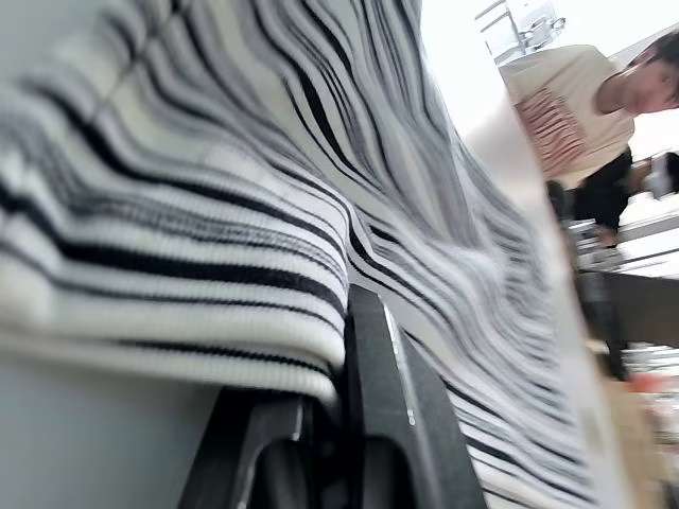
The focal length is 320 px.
straight-line distance the cloth at pixel (212, 212) to the spot at pixel (397, 230) (millimeters):
75
farther one between the spot at pixel (397, 230) and the cloth at pixel (212, 212):
spot at pixel (397, 230)
range the spot at pixel (360, 265) to the spot at pixel (55, 37) (millimeters):
92
farther from viewpoint the spot at pixel (32, 328) vs the spot at pixel (447, 369):
spot at pixel (447, 369)
the spot at pixel (36, 138) z-depth (millimeters):
62
